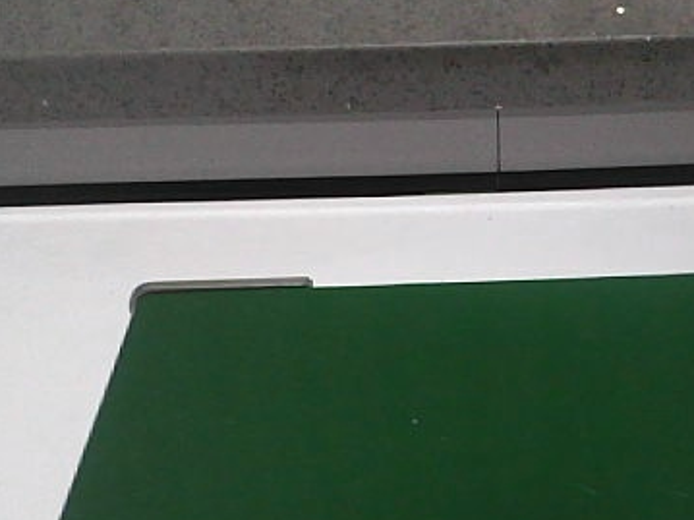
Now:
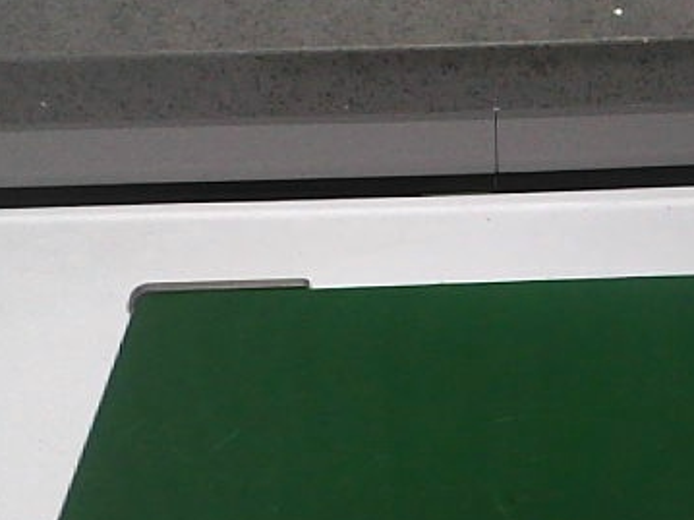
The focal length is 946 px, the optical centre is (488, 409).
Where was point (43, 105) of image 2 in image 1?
[44, 103]
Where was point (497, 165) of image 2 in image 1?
[499, 164]
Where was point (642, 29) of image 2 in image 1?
[645, 28]
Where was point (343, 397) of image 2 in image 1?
[344, 396]
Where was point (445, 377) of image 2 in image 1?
[447, 377]
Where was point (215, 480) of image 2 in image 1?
[216, 480]
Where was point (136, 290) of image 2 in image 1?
[137, 289]
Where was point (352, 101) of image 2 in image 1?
[354, 99]
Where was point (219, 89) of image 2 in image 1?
[220, 88]
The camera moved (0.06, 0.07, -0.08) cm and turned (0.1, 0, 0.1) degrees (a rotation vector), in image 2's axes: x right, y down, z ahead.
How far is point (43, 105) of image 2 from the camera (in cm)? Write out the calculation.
Same point in image 1: (44, 103)
Lens distortion: small
Without the rotation = (44, 103) rotated by (-0.1, 0, -0.1) degrees = (44, 106)
Disparity in x = 44 - 43 = 1 px, too small to triangulate
Depth ≈ 53.0 cm
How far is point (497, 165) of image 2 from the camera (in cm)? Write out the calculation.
Same point in image 1: (499, 164)
Lens distortion: small
Without the rotation = (499, 164) rotated by (-0.1, 0, -0.1) degrees = (499, 166)
Disparity in x = 499 - 497 = 2 px, too small to triangulate
Depth ≈ 57.3 cm
